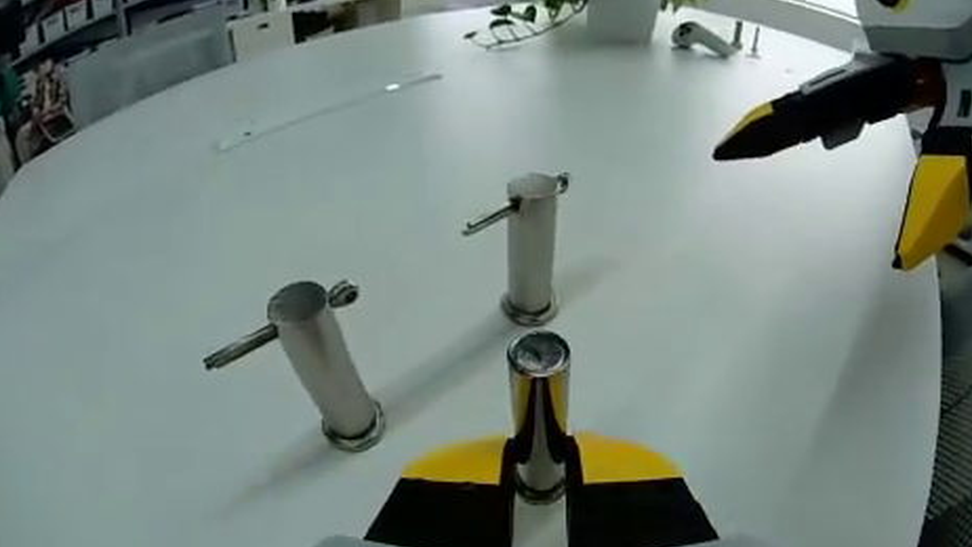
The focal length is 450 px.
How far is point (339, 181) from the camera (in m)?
0.303
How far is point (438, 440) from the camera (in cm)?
14.8
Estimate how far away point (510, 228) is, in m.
0.174
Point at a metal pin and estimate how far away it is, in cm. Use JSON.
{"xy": [537, 358], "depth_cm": 9.7}
